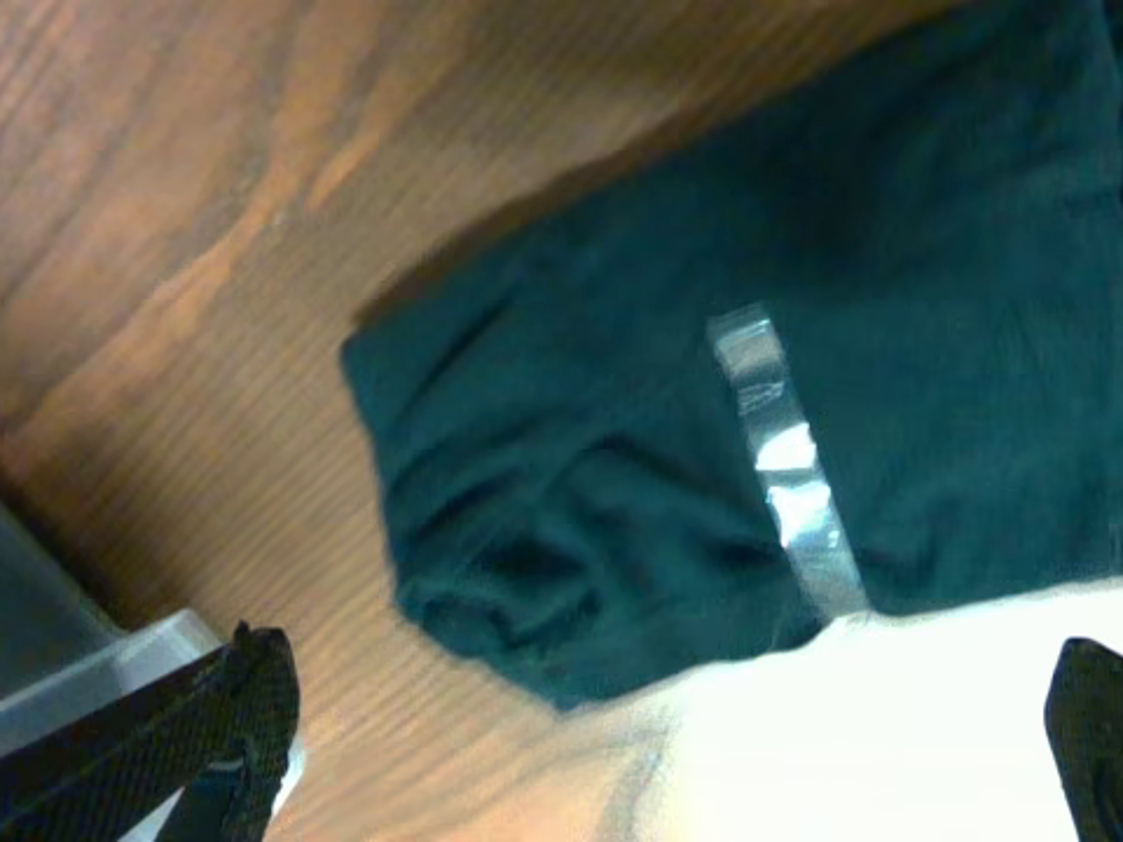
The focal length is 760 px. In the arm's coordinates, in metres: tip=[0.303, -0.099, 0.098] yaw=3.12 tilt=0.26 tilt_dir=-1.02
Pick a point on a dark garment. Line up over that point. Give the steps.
Dark garment: at (993, 214)
Spot straight below the gripper: (719, 508)
Error right in the picture ≈ 0.051 m
Error up in the picture ≈ 0.062 m
Picture right, in the arm's axes = (cos(yaw), sin(yaw)) = (cos(3.12), sin(3.12)) = (-1.000, 0.022)
Picture up, in the arm's axes = (-sin(yaw), cos(yaw)) = (-0.022, -1.000)
Move = error right × picture right + error up × picture up = 0.051 × (-1.000, 0.022) + 0.062 × (-0.022, -1.000) = (-0.052, -0.061) m
Goal = tip + move = (0.303, -0.099) + (-0.052, -0.061) = (0.251, -0.160) m
Length of the move = √((-0.052)² + (-0.061)²) = 0.080 m
Lined up already (within 0.02 m)? 0.080 ≥ 0.02, so no
